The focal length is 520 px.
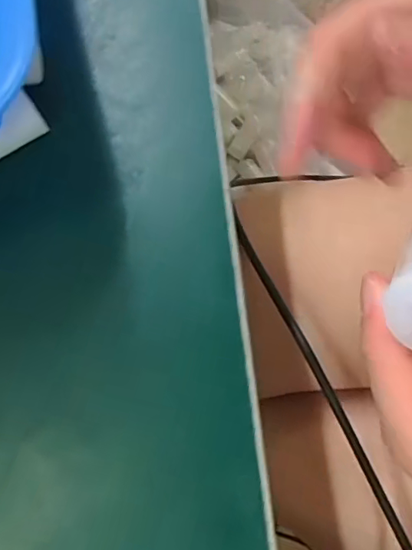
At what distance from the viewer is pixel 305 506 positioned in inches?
13.71

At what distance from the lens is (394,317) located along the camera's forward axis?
125 mm

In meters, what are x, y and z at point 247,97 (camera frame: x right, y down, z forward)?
(0.046, -0.195, 0.547)

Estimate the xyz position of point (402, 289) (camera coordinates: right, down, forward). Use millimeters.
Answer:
(46, 3, 123)

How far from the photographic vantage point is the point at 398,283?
0.123 meters

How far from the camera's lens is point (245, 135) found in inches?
21.67

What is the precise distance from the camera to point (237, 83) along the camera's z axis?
1.806 feet

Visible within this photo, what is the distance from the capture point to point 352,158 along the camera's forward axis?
0.171 m

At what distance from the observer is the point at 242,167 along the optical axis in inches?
21.79

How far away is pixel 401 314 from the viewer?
124mm

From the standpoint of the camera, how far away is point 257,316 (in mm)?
359

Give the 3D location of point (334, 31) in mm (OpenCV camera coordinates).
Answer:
(38, -72, 143)
